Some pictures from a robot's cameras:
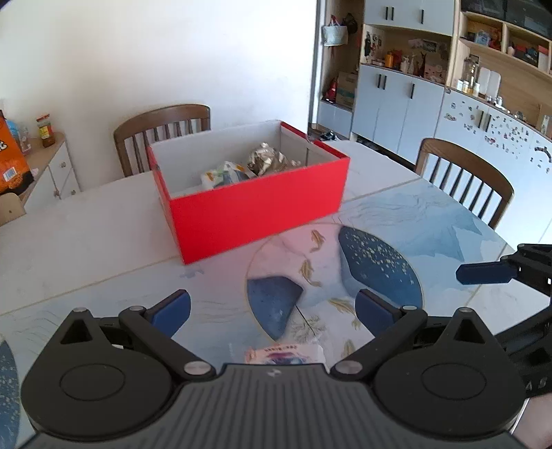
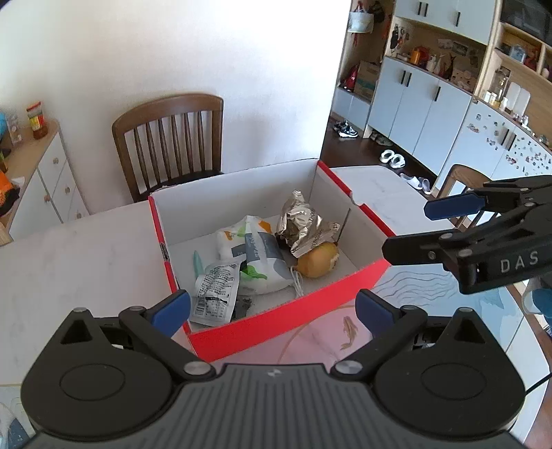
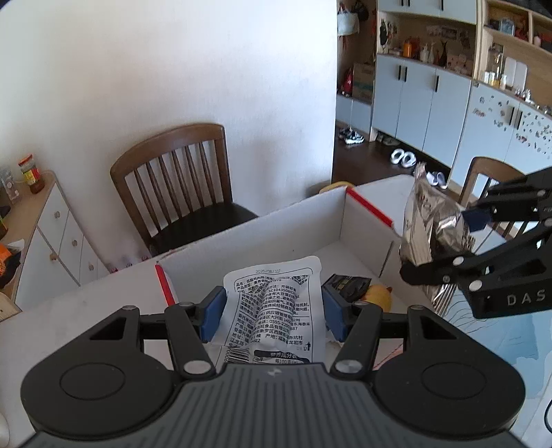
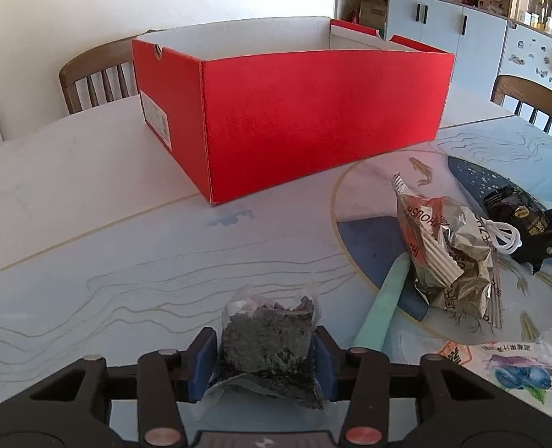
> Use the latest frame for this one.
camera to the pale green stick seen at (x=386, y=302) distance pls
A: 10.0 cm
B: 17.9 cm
B: 17.9 cm
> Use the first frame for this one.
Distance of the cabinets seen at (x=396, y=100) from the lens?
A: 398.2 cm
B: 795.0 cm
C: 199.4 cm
C: 199.4 cm
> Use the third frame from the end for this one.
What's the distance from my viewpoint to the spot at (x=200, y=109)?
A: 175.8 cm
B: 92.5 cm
B: 92.5 cm
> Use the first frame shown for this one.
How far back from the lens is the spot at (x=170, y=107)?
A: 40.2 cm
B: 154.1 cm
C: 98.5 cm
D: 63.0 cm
C: 98.5 cm
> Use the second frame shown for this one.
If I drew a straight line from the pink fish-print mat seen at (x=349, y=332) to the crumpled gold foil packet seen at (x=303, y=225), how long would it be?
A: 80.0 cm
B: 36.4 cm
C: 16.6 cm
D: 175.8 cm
C: 16.6 cm
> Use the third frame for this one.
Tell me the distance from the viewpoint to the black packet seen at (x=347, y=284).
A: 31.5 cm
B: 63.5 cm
A: 31.5 cm
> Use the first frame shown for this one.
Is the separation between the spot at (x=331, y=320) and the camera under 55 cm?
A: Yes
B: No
A: Yes
